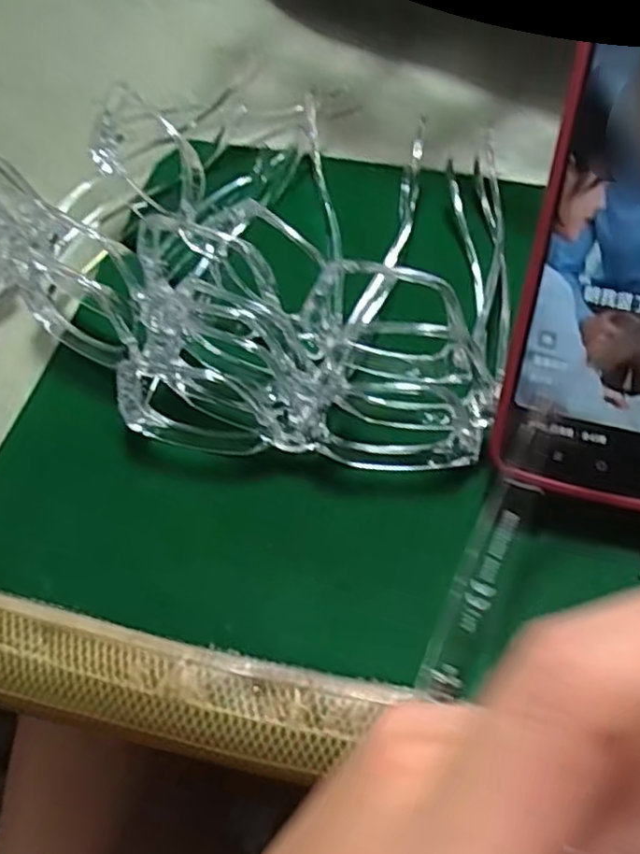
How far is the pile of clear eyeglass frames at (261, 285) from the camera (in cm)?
32.5
